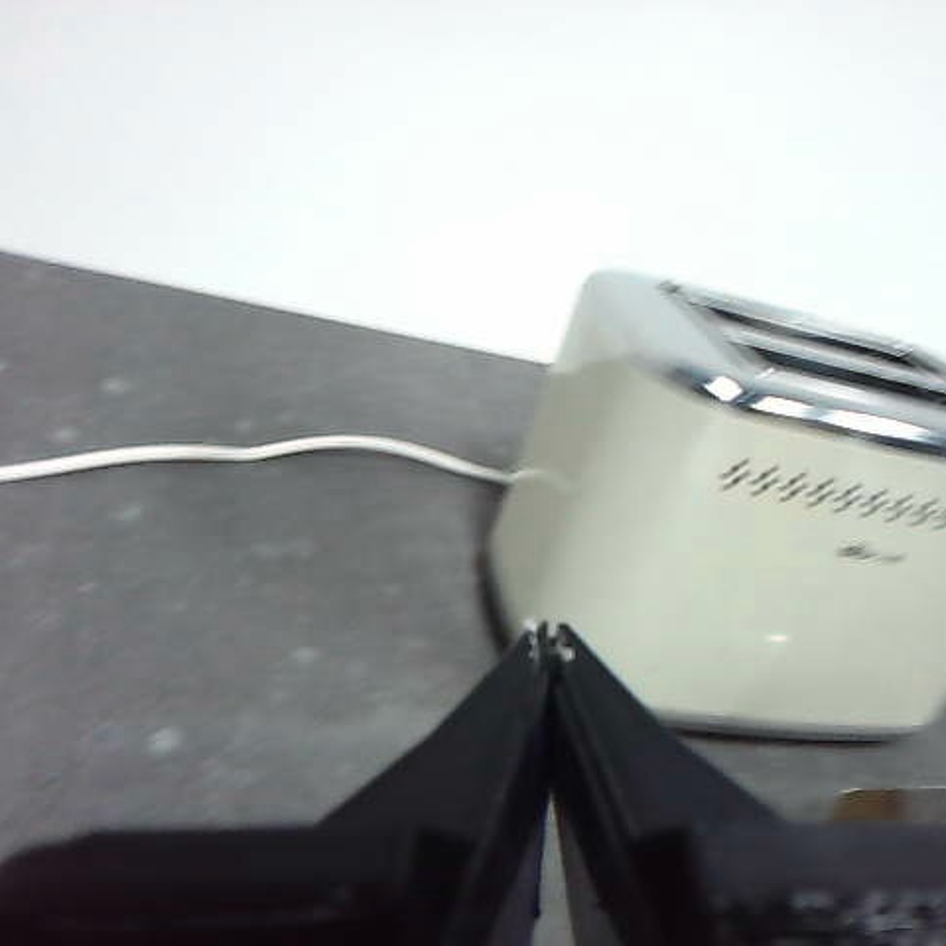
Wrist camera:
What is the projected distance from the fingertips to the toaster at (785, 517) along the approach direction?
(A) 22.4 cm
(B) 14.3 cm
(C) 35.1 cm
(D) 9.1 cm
(A) 22.4 cm
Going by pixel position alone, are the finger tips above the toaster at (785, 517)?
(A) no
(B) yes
(A) no
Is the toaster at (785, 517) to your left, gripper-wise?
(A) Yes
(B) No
(B) No
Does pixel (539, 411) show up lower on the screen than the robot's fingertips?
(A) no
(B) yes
(A) no
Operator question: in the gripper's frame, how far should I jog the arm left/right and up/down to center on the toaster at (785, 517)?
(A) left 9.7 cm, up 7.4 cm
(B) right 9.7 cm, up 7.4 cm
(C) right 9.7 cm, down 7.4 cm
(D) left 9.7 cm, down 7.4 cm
(C) right 9.7 cm, down 7.4 cm
